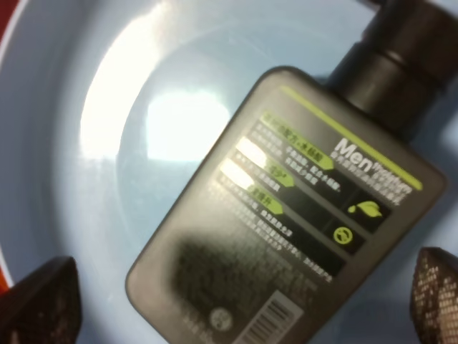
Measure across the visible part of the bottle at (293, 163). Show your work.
Actual span: about 5.9 cm
Endpoints: (237, 113), (389, 250)
Span in pixels = sqrt((389 - 237)^2 + (250 - 113)^2) = 205 px
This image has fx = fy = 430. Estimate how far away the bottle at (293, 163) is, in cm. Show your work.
Depth = focal length * actual span / span in pixels = 430 * 5.9 / 205 = 12.4 cm
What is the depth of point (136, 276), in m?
0.149
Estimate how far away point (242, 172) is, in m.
0.132
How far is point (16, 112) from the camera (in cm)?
18.0
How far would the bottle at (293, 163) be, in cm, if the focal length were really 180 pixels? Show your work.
Depth = focal length * actual span / span in pixels = 180 * 5.9 / 205 = 5.2 cm
